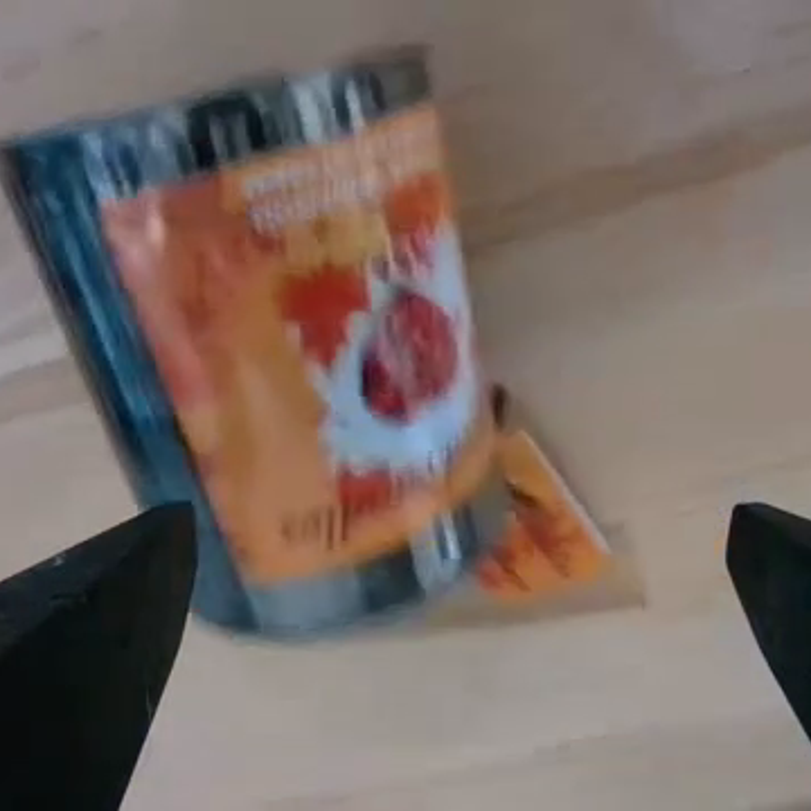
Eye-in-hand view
Along the gripper's pointing direction, would the fallen tin at (289,339) lie beyond a 3 centimeters advance? (yes/no) No
How far to the side of the end effector does the fallen tin at (289,339) lie? Left by 3 centimeters
Does pointing the jaws straight at the fallen tin at (289,339) require an upward or a downward shift in the gripper camera image? Up
